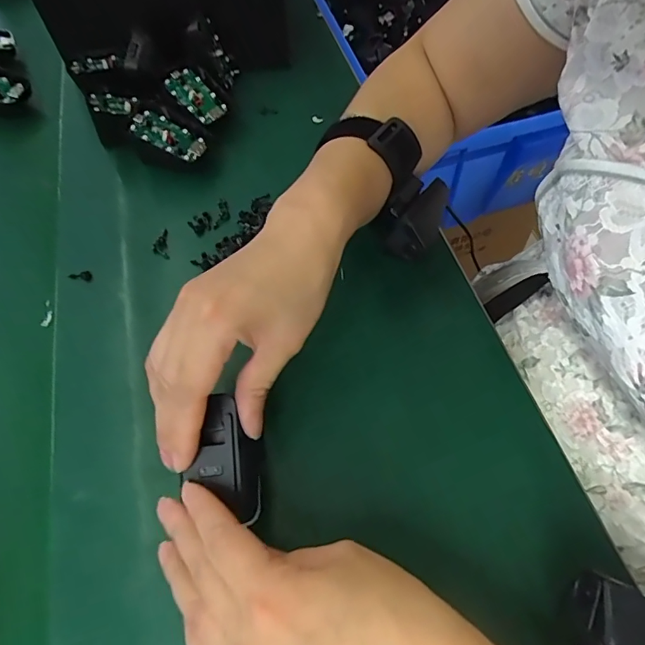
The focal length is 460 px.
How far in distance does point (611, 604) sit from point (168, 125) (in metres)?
0.432

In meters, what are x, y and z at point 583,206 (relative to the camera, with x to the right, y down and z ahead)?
(0.120, -0.053, 0.212)

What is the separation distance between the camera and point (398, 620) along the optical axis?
164 mm

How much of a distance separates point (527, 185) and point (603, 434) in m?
0.379

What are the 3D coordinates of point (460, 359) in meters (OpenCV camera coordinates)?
(0.096, 0.026, 0.321)

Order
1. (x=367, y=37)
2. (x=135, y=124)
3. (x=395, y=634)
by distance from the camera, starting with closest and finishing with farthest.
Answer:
(x=395, y=634) → (x=135, y=124) → (x=367, y=37)

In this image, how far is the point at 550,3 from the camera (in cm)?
23.3

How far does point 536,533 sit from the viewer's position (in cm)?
28.1

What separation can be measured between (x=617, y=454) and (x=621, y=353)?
10.3 cm

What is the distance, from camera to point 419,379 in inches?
12.82

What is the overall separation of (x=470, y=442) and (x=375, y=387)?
74 mm

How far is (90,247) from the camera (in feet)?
2.408

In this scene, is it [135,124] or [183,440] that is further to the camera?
[135,124]

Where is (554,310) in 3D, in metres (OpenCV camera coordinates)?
(0.166, -0.009, 0.331)

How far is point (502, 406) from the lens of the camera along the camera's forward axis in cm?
31.2

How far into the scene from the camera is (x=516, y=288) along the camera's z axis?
0.364m

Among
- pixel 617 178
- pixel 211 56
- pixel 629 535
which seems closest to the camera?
pixel 617 178

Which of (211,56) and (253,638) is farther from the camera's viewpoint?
(211,56)

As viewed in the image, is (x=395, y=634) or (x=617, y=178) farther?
(x=617, y=178)

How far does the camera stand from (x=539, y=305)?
1.121 ft

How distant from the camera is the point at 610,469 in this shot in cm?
27.7

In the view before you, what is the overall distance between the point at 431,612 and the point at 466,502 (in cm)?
14.3
